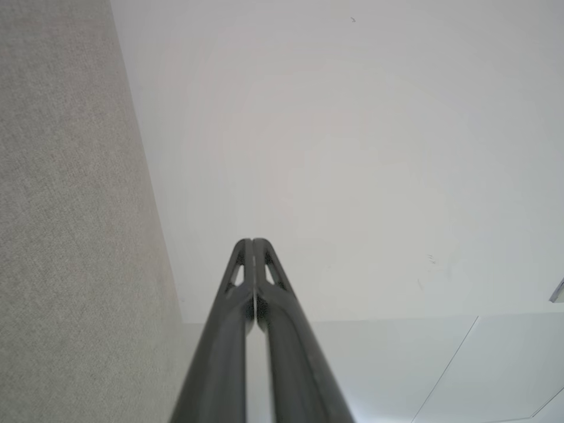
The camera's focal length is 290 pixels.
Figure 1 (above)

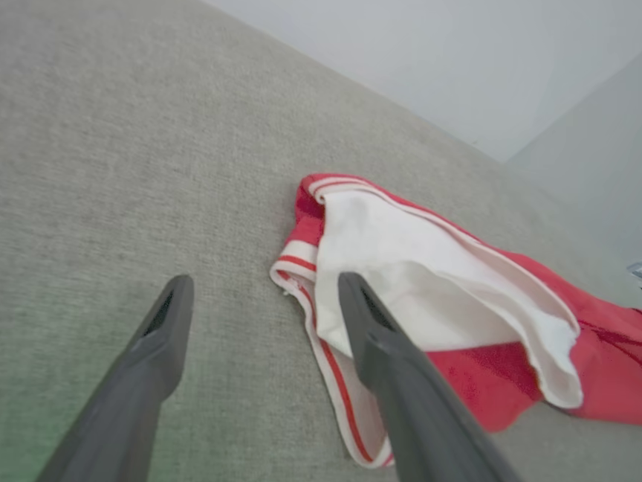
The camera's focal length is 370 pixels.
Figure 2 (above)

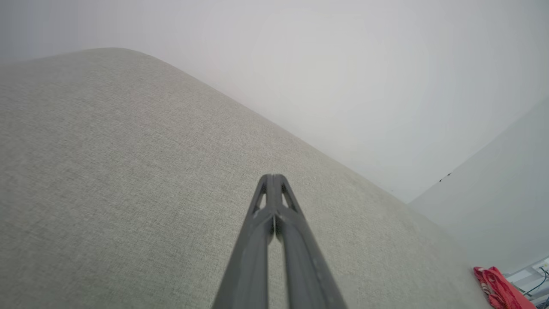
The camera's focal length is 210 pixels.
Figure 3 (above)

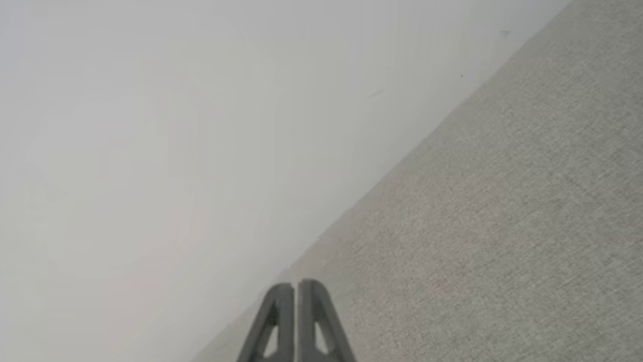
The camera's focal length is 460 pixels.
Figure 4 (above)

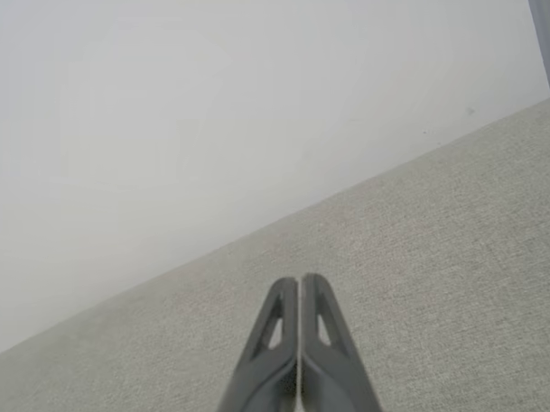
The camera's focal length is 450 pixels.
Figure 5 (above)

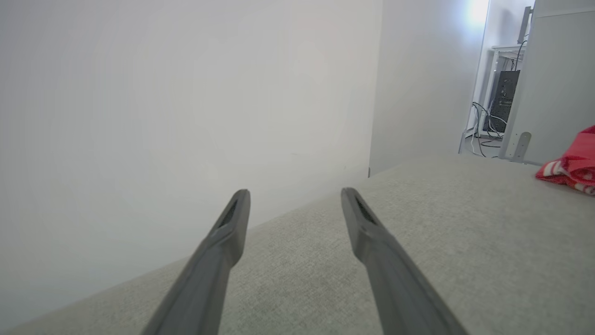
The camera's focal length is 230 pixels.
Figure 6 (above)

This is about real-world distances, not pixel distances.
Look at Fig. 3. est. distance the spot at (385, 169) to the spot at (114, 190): 798 mm
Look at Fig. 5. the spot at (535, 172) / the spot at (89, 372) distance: 418 mm
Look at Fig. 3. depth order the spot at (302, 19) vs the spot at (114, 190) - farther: the spot at (302, 19)
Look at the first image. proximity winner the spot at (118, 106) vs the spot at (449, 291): the spot at (118, 106)
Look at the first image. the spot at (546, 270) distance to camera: 764 mm
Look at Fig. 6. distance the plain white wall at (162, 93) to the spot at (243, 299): 261 mm
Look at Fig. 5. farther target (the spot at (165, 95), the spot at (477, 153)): the spot at (165, 95)
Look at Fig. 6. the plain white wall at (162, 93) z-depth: 292 mm
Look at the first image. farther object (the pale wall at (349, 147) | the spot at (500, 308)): the spot at (500, 308)
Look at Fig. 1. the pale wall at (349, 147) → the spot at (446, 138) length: 178 mm
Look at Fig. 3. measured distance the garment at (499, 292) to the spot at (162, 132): 704 mm
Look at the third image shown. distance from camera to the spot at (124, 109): 275 mm
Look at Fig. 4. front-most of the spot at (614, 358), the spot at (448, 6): the spot at (614, 358)
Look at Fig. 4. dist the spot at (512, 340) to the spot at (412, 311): 69 mm
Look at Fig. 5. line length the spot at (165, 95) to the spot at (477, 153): 366 mm
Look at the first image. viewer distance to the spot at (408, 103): 536 mm
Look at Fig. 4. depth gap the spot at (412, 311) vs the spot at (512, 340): 60 mm
